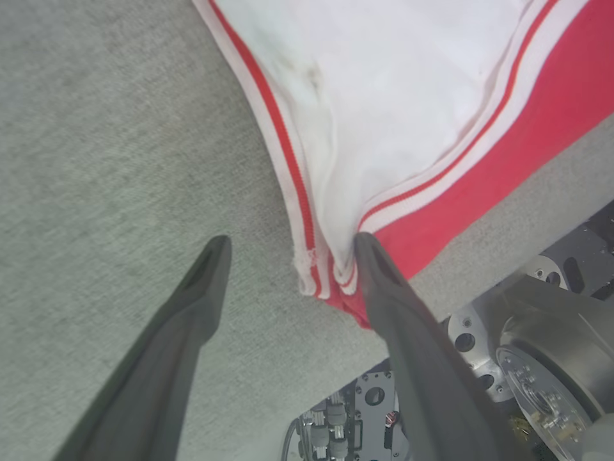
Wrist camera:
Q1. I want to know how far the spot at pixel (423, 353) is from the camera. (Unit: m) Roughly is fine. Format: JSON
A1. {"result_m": 0.07}

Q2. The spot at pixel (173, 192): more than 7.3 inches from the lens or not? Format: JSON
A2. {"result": false}

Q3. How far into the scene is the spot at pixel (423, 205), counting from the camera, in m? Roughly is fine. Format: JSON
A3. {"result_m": 0.13}

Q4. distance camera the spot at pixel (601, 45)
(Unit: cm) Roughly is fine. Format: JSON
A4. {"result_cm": 12}

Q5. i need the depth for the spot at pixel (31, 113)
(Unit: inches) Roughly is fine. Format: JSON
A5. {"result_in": 4}

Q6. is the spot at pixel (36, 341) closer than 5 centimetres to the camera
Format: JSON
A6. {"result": false}

